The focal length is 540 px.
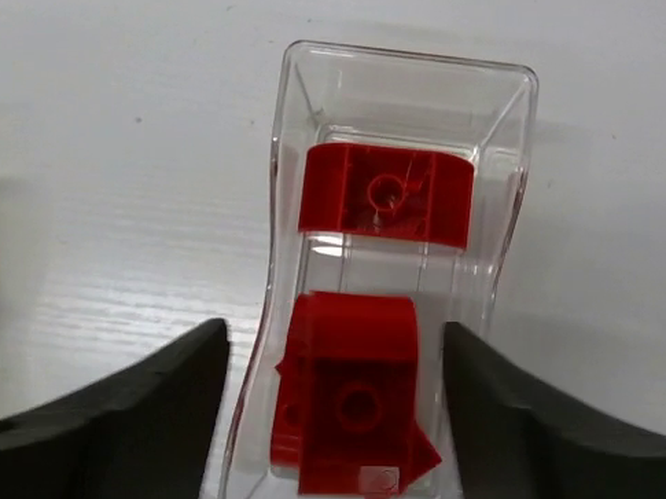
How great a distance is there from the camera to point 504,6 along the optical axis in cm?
23.3

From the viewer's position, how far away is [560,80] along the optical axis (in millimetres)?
228

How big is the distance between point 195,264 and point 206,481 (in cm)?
9.1

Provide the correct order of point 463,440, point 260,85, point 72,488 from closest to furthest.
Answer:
1. point 72,488
2. point 463,440
3. point 260,85

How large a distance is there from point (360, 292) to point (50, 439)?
0.163 meters

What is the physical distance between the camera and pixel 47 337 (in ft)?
0.766

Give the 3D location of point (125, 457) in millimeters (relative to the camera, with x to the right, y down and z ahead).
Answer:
(-33, 33, 86)

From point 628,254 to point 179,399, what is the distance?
0.190 meters

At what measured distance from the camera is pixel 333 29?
23.8cm

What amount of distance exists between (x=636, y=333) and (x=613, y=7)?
0.458ft

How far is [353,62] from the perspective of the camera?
236 millimetres

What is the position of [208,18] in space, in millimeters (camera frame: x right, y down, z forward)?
(-55, -102, 243)

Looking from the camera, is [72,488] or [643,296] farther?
[643,296]

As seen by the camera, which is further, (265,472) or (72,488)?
(265,472)

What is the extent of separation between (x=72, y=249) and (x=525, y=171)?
0.647 feet

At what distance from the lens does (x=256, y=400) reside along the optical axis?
0.735 ft

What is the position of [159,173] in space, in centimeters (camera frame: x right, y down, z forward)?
(-7.5, -3.3, 23.7)

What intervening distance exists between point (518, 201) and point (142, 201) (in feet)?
0.528

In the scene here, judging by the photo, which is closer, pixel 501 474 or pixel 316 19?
pixel 501 474

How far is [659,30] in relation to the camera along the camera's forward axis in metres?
0.227

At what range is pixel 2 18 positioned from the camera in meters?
0.250

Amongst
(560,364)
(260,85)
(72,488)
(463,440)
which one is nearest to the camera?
(72,488)

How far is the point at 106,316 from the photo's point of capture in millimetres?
233
